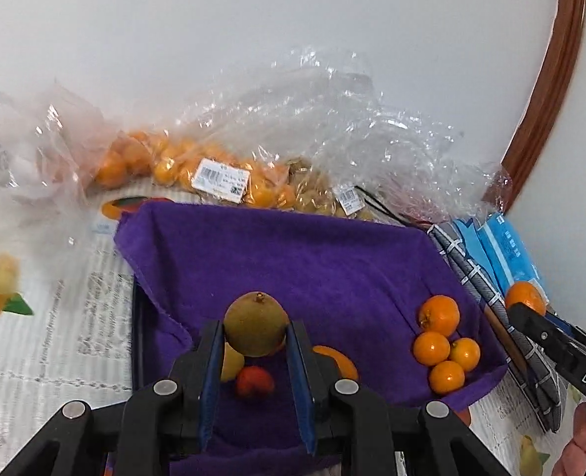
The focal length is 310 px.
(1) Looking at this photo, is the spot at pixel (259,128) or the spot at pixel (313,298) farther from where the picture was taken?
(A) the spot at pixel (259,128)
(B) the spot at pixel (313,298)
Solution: A
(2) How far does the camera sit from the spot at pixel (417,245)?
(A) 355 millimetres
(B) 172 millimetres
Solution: A
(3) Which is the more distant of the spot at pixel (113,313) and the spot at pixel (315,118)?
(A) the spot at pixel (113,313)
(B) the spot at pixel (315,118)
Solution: B
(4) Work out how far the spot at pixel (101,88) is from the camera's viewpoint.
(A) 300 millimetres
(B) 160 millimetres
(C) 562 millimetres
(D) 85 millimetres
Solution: A
